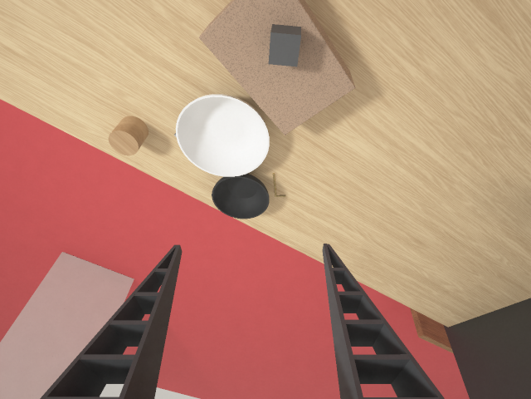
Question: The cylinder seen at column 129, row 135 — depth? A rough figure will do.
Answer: 20 inches

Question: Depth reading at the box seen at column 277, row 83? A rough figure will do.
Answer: 16 inches

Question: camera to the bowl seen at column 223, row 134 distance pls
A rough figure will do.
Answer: 21 inches

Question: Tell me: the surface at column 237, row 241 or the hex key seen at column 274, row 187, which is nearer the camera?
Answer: the hex key seen at column 274, row 187

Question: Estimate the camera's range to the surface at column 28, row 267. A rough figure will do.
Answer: 90 inches

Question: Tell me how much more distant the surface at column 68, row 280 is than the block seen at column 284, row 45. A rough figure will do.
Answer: 66 inches

